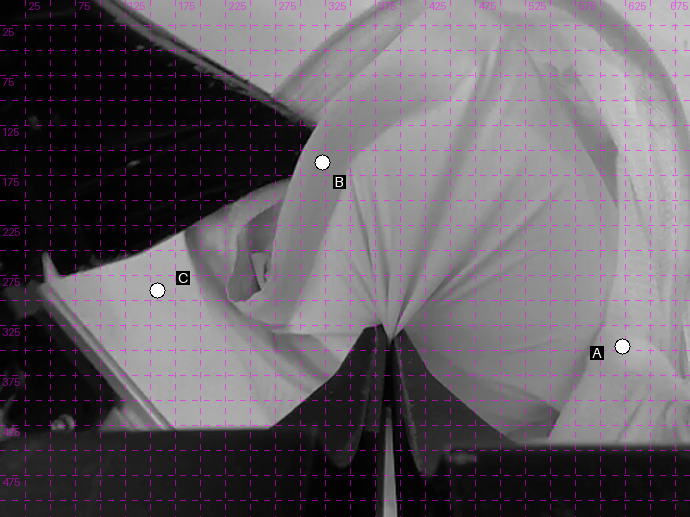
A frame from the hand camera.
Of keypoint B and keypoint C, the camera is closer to keypoint B.
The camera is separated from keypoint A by 14.7 cm.
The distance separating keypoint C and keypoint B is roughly 22.8 cm.
